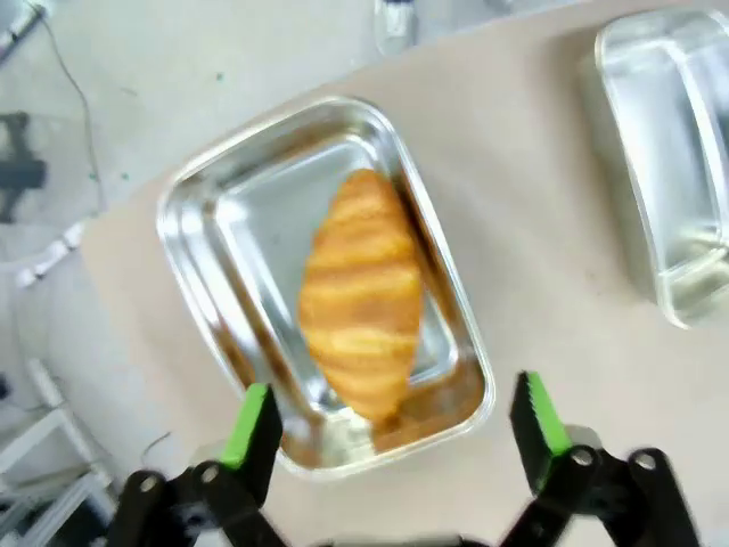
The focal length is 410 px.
Prompt: Before I go further, how long is the bread?
Response: 125 millimetres

Prompt: What is the depth value of the container?
Response: 215 millimetres

Prompt: Find the depth of the bread.
Response: 202 millimetres

